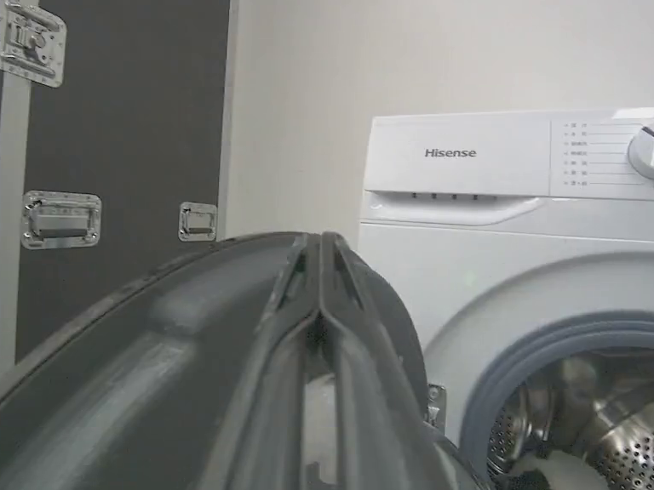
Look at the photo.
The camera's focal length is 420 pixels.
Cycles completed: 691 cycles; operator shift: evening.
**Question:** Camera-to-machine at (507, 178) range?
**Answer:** 43.4 cm

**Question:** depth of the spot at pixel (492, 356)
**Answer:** 45.7 cm

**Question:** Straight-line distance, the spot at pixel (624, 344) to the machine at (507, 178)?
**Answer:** 20.3 cm

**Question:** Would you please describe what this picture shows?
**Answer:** A dark gripper is in the foreground, with a white Hisense front-loading appliance on the right and a dark panel with metal latches and handles on the left, against a pale wall.

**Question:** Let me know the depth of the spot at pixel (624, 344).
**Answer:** 41.7 cm

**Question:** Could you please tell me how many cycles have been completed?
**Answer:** A total of 691 cycles have been completed.

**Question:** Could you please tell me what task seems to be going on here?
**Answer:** The gripper seems to be near a front-loading washing machine for a laundry task, though the exact step isn't clear.

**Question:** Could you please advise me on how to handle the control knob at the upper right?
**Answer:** Please grip the knob lightly around its edge and turn it gently, without pulling on it.

